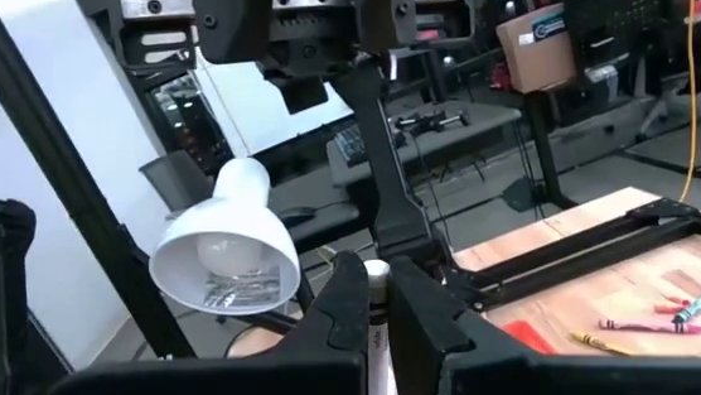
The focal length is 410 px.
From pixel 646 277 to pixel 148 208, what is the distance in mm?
3249

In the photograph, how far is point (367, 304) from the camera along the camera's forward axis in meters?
0.07

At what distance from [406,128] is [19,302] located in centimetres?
89.8

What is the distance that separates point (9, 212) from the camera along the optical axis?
694 millimetres

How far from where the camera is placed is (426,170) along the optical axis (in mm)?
942

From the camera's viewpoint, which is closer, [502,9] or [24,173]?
[24,173]

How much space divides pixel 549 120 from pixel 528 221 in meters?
1.49

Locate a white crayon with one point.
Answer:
[375,317]

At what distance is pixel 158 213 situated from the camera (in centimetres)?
320.1

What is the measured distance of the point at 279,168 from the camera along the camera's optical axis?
303.5 cm

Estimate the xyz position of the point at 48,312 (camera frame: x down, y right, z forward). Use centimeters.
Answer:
(70.5, -185.5, 245.5)

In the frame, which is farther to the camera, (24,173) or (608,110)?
(608,110)

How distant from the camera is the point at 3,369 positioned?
558 mm

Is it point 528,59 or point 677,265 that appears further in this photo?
point 528,59

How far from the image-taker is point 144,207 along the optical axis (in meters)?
3.09

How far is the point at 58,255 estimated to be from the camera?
2586 millimetres

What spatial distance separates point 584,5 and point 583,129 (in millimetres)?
1914

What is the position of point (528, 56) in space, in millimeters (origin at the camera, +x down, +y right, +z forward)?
(-716, 906, 2085)
